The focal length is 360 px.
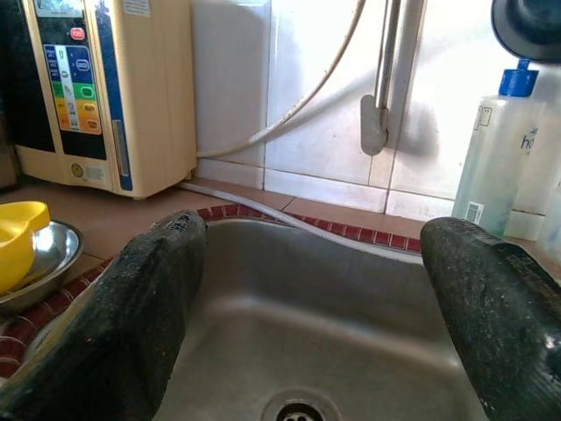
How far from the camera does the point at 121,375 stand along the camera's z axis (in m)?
0.058

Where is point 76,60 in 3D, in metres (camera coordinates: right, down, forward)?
(-0.229, -0.164, 0.395)

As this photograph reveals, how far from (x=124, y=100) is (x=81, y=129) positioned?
79 mm

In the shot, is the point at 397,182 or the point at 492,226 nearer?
the point at 492,226

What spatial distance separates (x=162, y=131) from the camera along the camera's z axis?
451mm

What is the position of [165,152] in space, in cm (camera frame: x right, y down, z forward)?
(-15.0, -7.0, 46.3)

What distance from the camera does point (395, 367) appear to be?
0.427 m

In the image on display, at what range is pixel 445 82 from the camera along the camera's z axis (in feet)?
1.362

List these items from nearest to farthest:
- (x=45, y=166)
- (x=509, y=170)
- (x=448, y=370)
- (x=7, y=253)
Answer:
1. (x=7, y=253)
2. (x=509, y=170)
3. (x=448, y=370)
4. (x=45, y=166)

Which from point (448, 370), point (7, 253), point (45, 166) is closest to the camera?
point (7, 253)

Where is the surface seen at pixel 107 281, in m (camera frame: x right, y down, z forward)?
(-0.031, 0.014, 0.064)

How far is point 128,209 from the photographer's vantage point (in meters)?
0.456

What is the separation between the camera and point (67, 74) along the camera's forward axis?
0.406 metres

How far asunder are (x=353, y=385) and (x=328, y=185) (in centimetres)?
26.2

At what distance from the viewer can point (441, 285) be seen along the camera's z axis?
3.44 inches

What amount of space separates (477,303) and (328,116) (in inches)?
16.90

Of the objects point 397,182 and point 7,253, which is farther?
point 397,182

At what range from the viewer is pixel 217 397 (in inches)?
15.14

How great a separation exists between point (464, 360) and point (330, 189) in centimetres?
43.7

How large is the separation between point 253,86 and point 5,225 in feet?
1.119

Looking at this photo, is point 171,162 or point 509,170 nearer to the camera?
point 509,170

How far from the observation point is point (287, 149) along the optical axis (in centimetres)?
51.4

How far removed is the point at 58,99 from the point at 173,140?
0.142m
